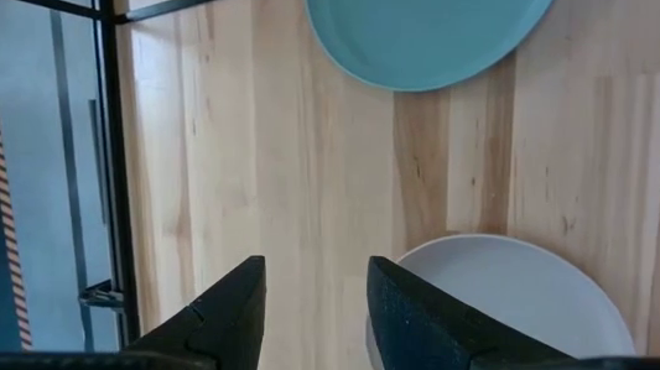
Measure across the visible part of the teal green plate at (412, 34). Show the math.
True span: about 15.5 cm
Edges: (317, 35), (525, 35)
Span in pixels = 525 - 317 = 208 px
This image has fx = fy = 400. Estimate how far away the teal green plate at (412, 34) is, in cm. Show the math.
Distance = focal length * true span / span in pixels = 400 * 15.5 / 208 = 29.8 cm
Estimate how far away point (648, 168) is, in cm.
26.3
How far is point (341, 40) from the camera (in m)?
0.338
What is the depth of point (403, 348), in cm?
8.2
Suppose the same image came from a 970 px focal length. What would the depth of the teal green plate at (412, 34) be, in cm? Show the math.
Distance = focal length * true span / span in pixels = 970 * 15.5 / 208 = 72.3 cm
